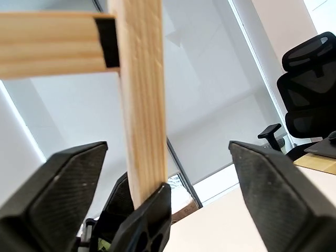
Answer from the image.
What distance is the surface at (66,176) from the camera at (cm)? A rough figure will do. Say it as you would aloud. six centimetres
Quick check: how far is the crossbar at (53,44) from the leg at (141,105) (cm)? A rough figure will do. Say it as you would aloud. four centimetres
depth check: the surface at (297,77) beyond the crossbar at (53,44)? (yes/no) yes
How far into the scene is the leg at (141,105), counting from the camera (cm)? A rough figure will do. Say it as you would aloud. eight centimetres
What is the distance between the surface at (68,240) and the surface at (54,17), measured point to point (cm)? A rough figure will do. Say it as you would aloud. nine centimetres
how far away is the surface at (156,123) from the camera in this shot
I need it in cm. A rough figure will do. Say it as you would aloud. eight centimetres
